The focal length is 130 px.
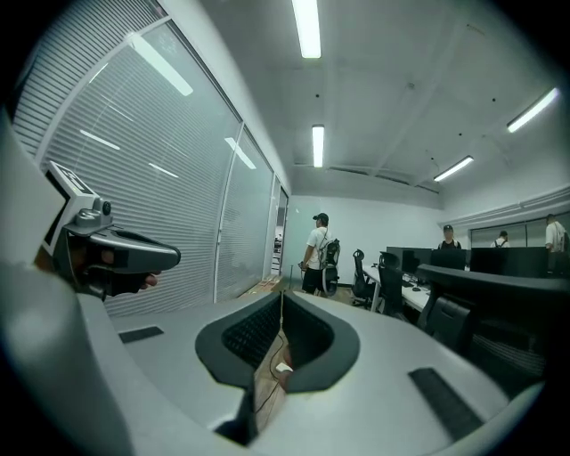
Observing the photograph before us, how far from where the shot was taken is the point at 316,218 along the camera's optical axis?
7.690 feet

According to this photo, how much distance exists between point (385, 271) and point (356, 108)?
277.7 centimetres

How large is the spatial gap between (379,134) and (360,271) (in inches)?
115.78

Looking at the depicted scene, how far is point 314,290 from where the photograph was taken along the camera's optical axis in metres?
2.007

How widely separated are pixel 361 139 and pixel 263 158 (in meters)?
2.469

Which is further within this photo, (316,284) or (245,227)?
(316,284)

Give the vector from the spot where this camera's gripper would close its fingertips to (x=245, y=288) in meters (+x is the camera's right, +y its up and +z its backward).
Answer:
(-0.508, -0.766, -1.501)

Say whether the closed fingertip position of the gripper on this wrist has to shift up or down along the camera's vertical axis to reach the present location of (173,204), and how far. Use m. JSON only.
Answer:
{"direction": "up", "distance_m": 0.178}

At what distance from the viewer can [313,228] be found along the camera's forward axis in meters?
3.707

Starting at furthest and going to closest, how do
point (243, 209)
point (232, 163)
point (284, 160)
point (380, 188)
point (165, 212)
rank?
1. point (380, 188)
2. point (284, 160)
3. point (243, 209)
4. point (232, 163)
5. point (165, 212)

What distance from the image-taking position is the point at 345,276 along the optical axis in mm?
3383

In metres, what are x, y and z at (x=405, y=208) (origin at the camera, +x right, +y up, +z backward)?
(3.770, 0.502, -3.373)

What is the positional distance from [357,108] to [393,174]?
8.959 ft

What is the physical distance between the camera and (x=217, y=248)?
1.090m

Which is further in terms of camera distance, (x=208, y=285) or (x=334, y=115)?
(x=334, y=115)

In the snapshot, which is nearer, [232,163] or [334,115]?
[232,163]

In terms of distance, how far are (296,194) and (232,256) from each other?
3.089m

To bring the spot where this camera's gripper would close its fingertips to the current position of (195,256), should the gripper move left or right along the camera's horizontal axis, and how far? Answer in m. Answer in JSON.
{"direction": "left", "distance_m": 0.655}

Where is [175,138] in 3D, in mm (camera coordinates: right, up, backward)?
(-672, 532, -606)

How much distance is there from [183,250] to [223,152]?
34.80 inches

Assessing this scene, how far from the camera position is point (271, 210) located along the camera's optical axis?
2.402 meters

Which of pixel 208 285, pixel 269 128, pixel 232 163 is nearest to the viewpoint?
pixel 208 285

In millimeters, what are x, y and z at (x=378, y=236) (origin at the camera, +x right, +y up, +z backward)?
(2692, -334, -3406)

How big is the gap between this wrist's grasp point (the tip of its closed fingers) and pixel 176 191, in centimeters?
92.8

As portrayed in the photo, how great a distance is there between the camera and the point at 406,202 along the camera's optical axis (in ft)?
11.154

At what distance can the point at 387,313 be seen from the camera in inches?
41.56

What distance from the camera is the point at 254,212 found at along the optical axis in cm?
175.3
